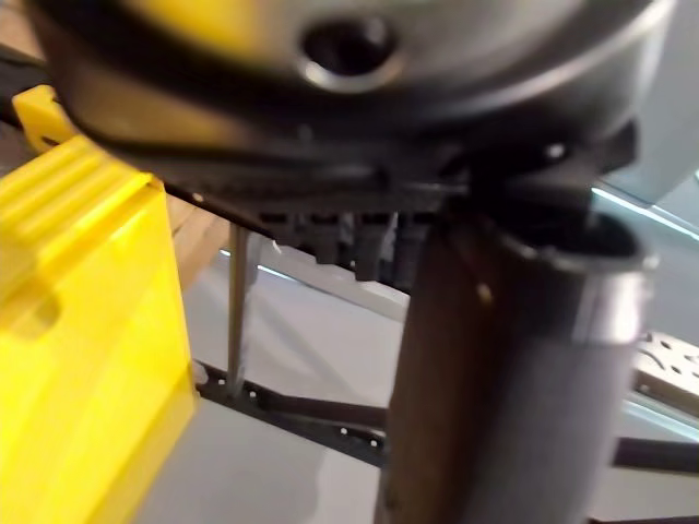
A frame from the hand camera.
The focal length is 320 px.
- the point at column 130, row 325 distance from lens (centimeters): 22.5
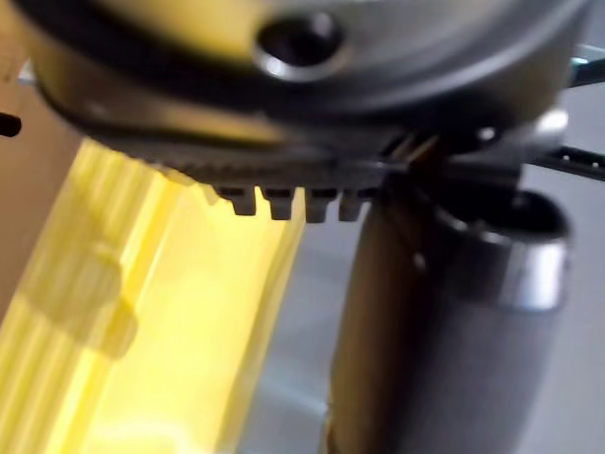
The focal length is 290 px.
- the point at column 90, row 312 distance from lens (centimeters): 13.0
